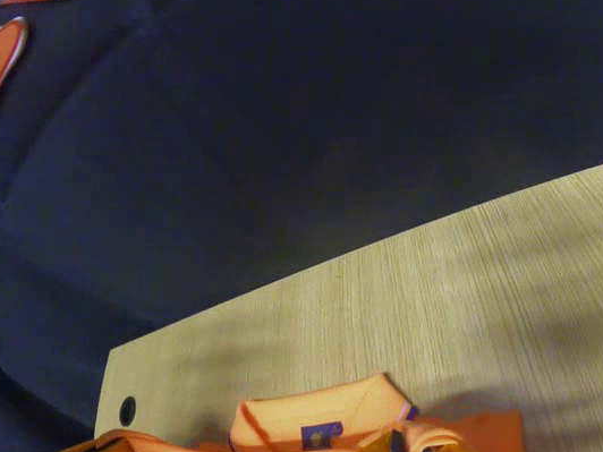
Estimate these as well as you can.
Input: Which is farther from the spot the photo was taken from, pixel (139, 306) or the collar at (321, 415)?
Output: pixel (139, 306)
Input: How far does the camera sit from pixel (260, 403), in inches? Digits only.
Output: 10.7
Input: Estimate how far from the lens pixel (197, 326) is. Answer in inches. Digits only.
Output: 16.9
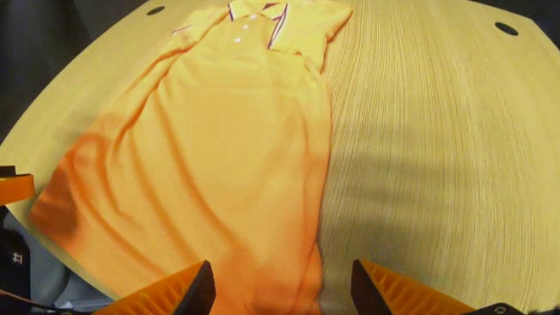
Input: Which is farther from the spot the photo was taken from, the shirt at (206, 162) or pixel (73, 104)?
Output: pixel (73, 104)
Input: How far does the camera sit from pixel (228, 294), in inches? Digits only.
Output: 6.7
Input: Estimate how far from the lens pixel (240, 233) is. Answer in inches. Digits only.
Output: 7.8
